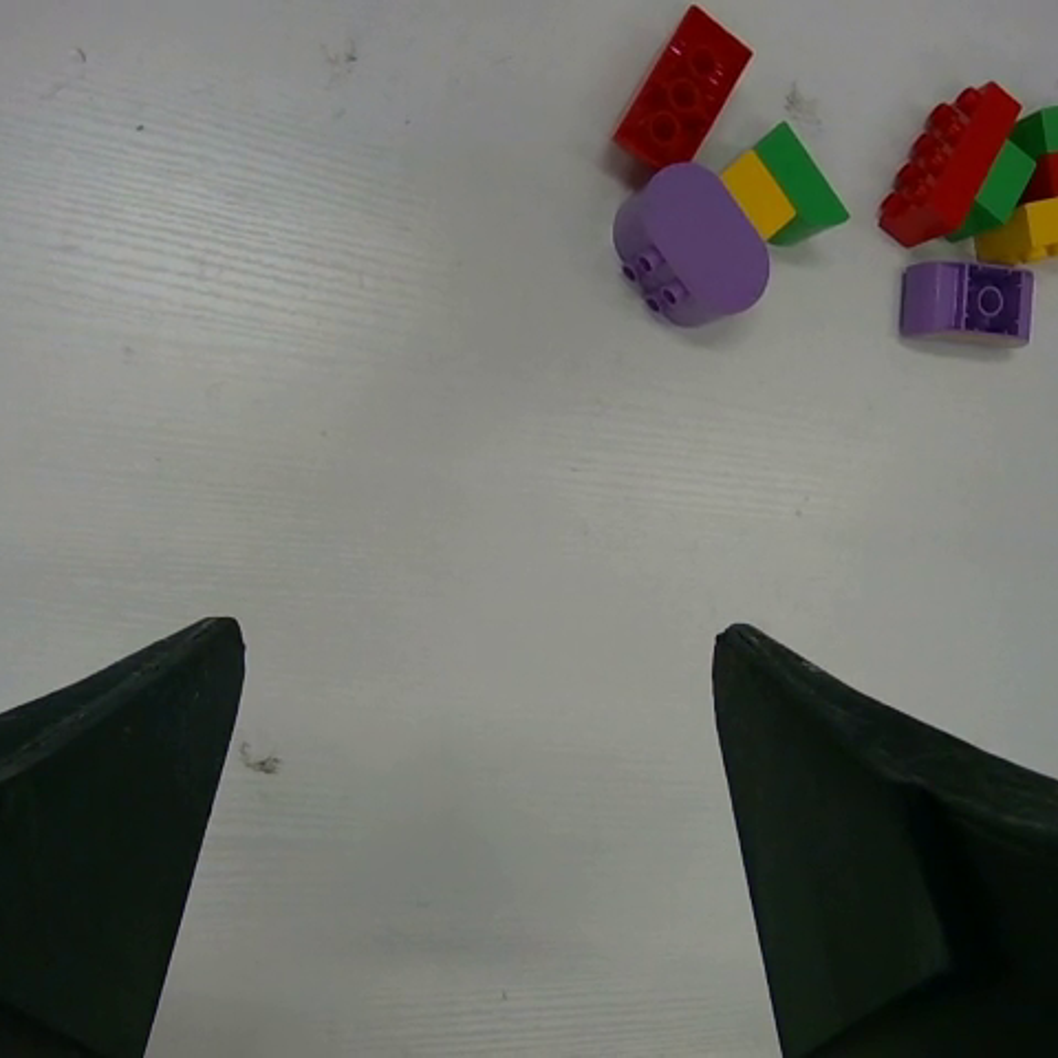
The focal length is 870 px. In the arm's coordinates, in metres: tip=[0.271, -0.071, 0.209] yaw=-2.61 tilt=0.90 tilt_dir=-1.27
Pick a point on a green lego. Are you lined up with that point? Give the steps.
Green lego: pixel (783, 153)
Going straight down, the gripper lands at: (355, 578)
Gap right in the image ≈ 0.162 m
Gap up in the image ≈ 0.167 m
Image right, in the arm's axes = (cos(yaw), sin(yaw)) = (cos(-2.61), sin(-2.61)) = (-0.862, -0.507)
Image up, in the arm's axes = (-sin(yaw), cos(yaw)) = (0.507, -0.862)
Move = gap right * image right + gap up * image up = 0.162 * (-0.862, -0.507) + 0.167 * (0.507, -0.862) = (-0.055, -0.226) m
Goal = tip + move = (0.271, -0.071) + (-0.055, -0.226) = (0.216, -0.297) m
Distance to move = sqrt((-0.055)^2 + (-0.226)^2) = 0.233 m
Lined up (within 0.02 m)? 0.233 >= 0.02, so no
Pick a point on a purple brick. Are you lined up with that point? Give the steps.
Purple brick: pixel (691, 247)
Going straight down, the gripper lands at: (355, 578)
Gap right in the image ≈ 0.123 m
Gap up in the image ≈ 0.126 m
Image right, in the arm's axes = (cos(yaw), sin(yaw)) = (cos(-2.61), sin(-2.61)) = (-0.862, -0.507)
Image up, in the arm's axes = (-sin(yaw), cos(yaw)) = (0.507, -0.862)
Move = gap right * image right + gap up * image up = 0.123 * (-0.862, -0.507) + 0.126 * (0.507, -0.862) = (-0.042, -0.171) m
Goal = tip + move = (0.271, -0.071) + (-0.042, -0.171) = (0.229, -0.242) m
Distance to move = sqrt((-0.042)^2 + (-0.171)^2) = 0.176 m
Lined up (within 0.02 m)? 0.176 >= 0.02, so no
